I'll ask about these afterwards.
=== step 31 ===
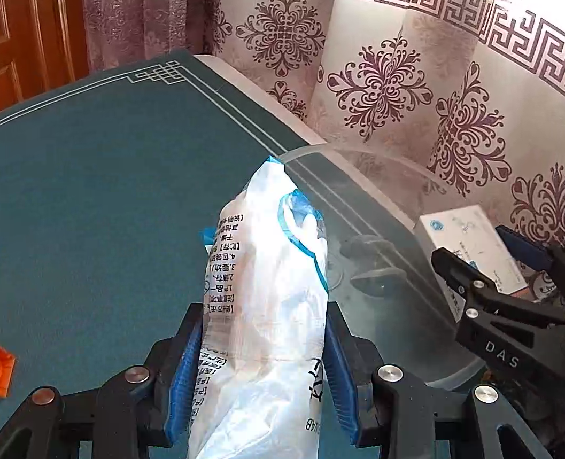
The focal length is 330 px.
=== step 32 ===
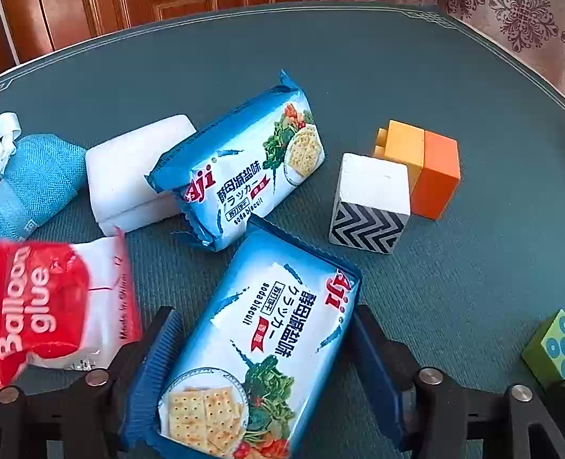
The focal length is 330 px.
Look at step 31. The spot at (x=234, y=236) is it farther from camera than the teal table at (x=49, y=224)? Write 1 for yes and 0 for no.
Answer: 0
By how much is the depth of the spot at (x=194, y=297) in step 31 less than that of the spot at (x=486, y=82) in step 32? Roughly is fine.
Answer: 6 cm
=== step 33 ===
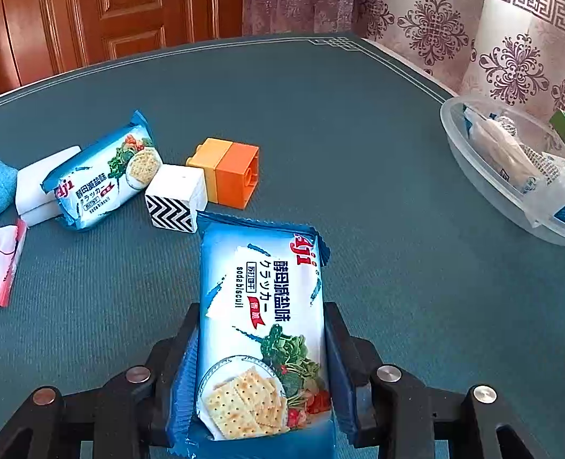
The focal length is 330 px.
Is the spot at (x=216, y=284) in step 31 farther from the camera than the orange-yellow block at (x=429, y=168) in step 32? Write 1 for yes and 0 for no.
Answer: 0
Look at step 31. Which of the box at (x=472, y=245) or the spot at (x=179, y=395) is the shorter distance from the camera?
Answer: The spot at (x=179, y=395)
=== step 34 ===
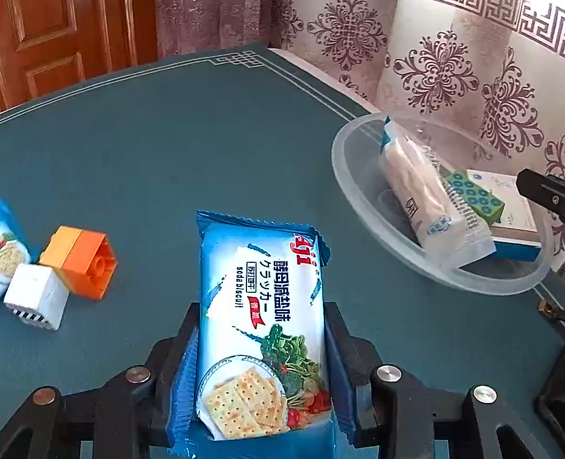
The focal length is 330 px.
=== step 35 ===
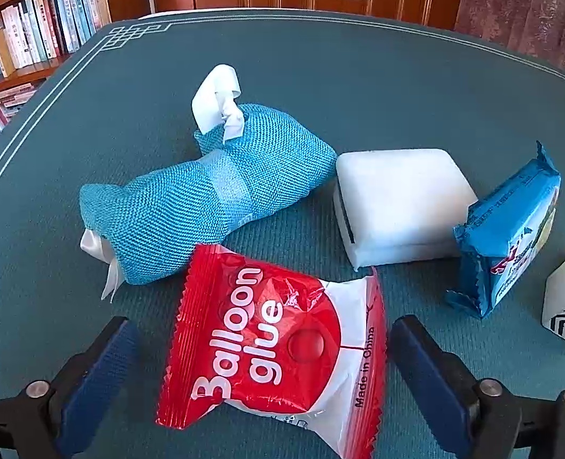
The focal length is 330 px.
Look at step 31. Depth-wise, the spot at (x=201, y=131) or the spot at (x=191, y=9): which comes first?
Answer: The spot at (x=201, y=131)
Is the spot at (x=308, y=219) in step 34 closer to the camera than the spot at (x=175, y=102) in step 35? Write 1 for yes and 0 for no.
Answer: 0
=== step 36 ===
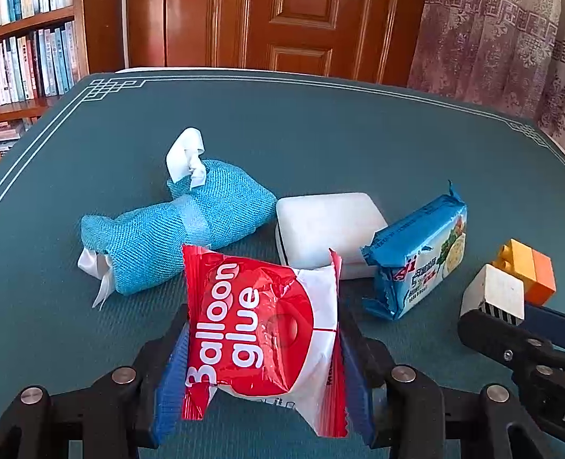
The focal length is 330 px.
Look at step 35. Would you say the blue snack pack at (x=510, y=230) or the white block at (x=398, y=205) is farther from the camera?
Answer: The white block
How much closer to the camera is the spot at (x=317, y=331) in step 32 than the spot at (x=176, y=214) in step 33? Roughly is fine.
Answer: 9 cm
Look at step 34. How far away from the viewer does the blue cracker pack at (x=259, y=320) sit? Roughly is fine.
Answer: 10 cm
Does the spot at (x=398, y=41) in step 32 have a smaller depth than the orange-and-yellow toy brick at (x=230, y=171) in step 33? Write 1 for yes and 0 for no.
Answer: 0
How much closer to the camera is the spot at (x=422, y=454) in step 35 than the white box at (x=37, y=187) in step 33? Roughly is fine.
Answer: 9 cm
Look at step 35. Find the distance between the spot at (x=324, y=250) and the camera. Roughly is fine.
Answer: 14 cm
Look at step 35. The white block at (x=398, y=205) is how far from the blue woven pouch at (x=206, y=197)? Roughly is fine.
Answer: 7 cm
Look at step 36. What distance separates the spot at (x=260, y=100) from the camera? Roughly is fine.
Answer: 35 cm
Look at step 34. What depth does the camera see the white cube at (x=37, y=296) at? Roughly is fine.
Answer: 15 cm
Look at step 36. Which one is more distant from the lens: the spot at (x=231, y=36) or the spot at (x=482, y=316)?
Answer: The spot at (x=231, y=36)
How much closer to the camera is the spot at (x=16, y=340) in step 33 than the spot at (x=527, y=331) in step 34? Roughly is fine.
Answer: 6 cm
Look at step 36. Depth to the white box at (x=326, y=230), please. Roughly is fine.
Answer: 17 cm
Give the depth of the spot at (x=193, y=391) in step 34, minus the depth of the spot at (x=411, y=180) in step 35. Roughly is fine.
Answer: -4 cm
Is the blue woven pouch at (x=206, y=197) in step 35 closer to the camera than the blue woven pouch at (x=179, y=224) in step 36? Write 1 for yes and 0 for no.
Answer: 1
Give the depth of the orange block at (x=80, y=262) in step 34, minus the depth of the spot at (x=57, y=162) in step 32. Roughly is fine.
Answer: 3 cm
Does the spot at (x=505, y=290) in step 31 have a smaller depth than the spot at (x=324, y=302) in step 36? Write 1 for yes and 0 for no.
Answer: 0
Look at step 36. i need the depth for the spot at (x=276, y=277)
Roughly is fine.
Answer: 11 cm
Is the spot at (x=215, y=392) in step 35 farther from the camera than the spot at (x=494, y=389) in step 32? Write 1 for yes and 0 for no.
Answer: 0
